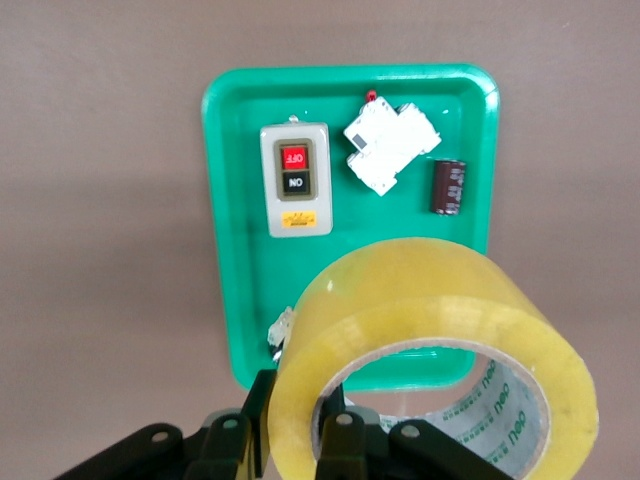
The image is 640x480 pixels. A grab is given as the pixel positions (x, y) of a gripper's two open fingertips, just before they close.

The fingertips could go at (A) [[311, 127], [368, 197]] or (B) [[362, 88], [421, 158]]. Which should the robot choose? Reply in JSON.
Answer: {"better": "B", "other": "blocked"}

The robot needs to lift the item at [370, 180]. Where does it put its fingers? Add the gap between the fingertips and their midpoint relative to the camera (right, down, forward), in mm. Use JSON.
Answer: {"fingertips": [[365, 192], [388, 97]], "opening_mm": 90, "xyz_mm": [51, -93, 370]}

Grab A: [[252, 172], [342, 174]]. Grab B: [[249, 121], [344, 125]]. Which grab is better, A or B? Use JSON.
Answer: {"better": "A", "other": "off_balance"}

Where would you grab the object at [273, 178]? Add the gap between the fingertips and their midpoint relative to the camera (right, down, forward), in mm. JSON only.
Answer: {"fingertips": [[256, 180], [339, 176]], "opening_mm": 78, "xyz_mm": [-24, -62, 364]}

